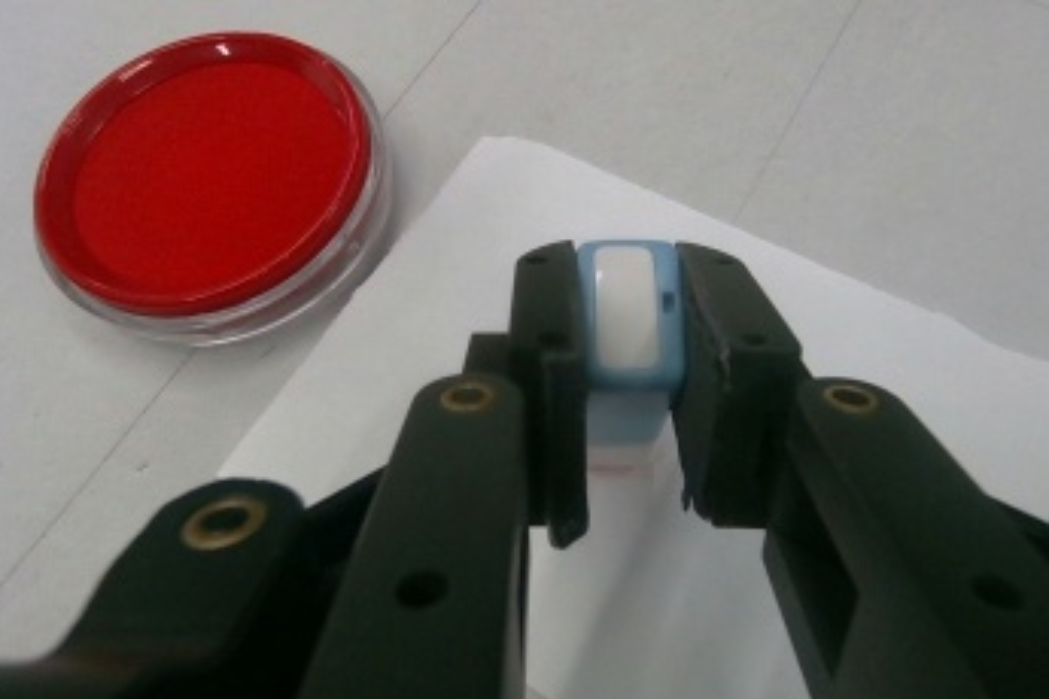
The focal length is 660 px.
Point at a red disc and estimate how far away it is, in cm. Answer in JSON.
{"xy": [208, 159], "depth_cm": 15.0}
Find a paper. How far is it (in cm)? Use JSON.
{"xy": [661, 651], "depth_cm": 11.7}
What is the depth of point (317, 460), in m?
0.133
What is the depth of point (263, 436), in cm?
13.6
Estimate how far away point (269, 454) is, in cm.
13.4
